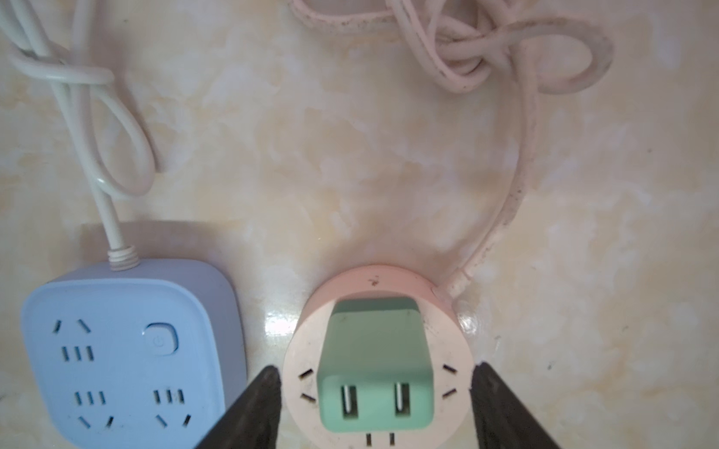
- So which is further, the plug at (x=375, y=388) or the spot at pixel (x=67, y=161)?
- the spot at pixel (x=67, y=161)
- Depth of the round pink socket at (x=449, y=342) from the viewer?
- about 144 mm
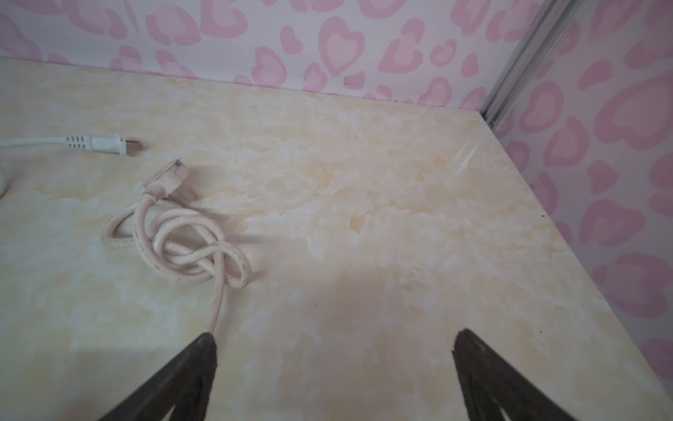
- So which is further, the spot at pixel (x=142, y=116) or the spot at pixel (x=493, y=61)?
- the spot at pixel (x=493, y=61)
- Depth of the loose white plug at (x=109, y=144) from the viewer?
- about 242 mm
